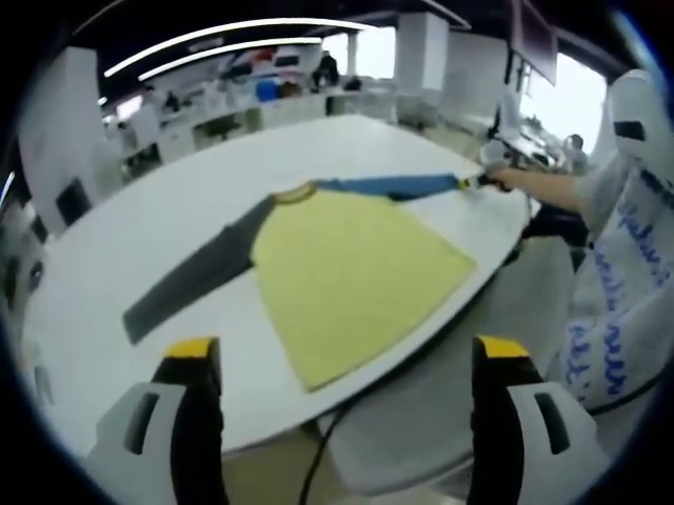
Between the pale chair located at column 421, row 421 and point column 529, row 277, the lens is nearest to the pale chair located at column 421, row 421.
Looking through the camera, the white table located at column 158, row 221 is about 18.9 inches away.
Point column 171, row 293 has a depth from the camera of 12.8 inches.
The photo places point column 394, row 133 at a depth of 38.7 inches.
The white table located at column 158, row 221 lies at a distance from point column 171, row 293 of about 12.1 inches.
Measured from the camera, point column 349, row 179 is 23.8 inches away.
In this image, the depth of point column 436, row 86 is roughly 134.1 inches.
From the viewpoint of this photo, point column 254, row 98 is 76.7 inches away.
